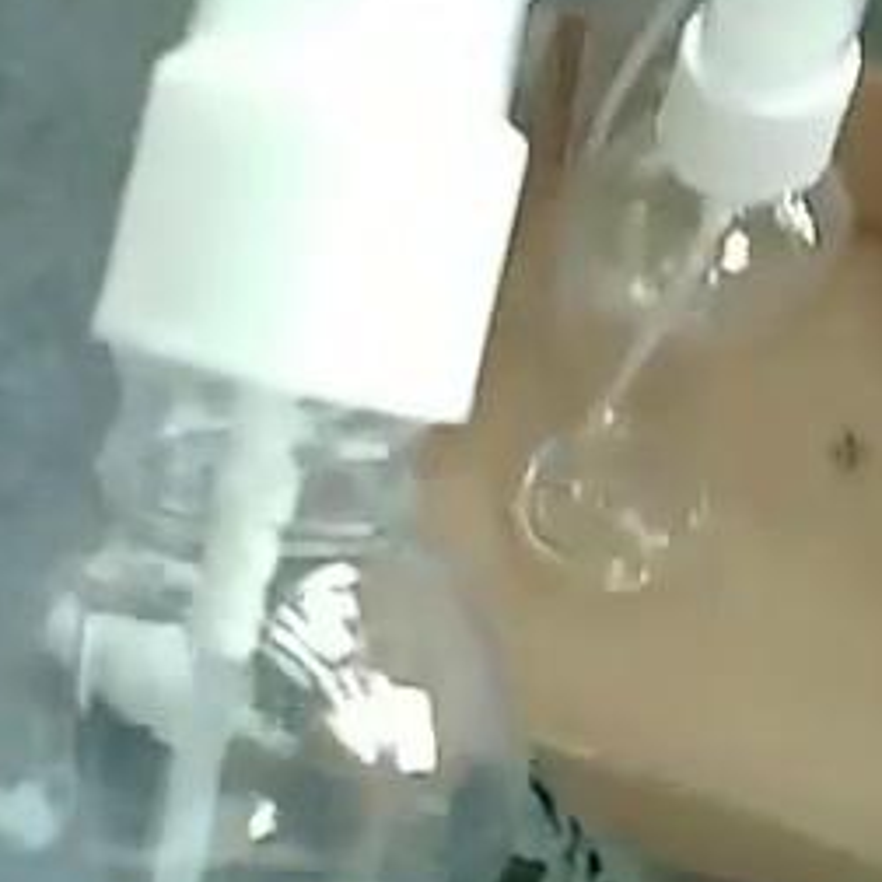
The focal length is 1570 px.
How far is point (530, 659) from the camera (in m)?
0.285
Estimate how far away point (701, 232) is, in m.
0.219
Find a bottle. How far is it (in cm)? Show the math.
Pixel: (719, 187)
Edges: (601, 151), (823, 263)
Apparent size = √((823 − 601)² + (263 − 151)²) = 249 px
Physical size ≈ 3.6 cm
Distance = focal length × physical size / apparent size = 1570 × 3.6 / 249 = 22.7 cm
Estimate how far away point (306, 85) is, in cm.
9.6
